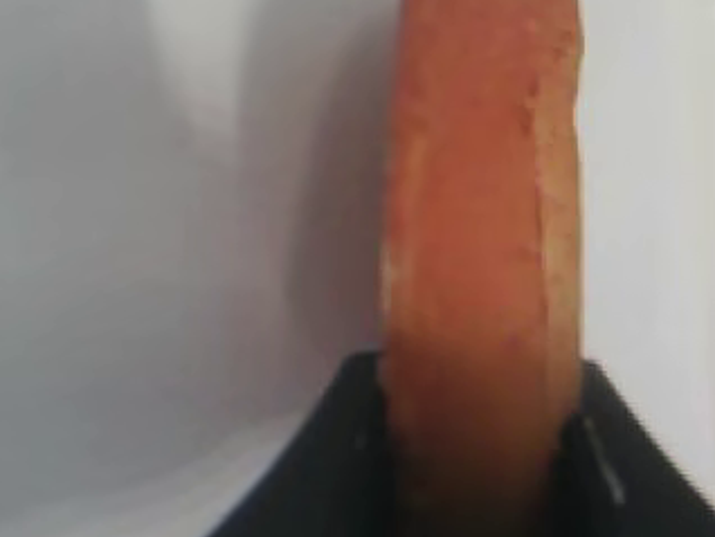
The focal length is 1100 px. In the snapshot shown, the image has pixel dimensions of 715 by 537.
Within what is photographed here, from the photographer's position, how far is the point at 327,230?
0.173 meters

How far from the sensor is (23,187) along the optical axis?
5.95 inches

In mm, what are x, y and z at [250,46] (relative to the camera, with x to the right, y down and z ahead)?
(-16, -32, 160)

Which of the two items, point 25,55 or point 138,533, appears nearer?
point 25,55

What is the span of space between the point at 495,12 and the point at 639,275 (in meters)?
0.127

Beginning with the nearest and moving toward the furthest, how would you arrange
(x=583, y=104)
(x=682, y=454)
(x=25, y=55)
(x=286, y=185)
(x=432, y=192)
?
(x=432, y=192)
(x=25, y=55)
(x=286, y=185)
(x=583, y=104)
(x=682, y=454)

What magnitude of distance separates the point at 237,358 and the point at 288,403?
0.49 inches

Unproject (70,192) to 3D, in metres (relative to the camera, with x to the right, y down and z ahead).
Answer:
(-0.039, -0.011, 0.154)

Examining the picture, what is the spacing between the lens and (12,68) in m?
0.146

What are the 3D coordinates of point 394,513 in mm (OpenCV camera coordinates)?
(3, 22, 102)

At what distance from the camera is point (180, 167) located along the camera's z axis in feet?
0.524

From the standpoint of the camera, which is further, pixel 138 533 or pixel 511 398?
pixel 138 533

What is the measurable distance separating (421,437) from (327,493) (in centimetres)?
1.1

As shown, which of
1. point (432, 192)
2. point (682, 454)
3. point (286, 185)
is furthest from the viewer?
point (682, 454)

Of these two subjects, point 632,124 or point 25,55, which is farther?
point 632,124

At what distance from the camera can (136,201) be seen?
15.8 centimetres

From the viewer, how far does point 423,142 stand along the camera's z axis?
0.305 feet

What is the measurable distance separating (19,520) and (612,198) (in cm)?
11.2

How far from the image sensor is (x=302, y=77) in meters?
0.164

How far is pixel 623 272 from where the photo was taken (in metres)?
0.210

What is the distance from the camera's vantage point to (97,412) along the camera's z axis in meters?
0.164
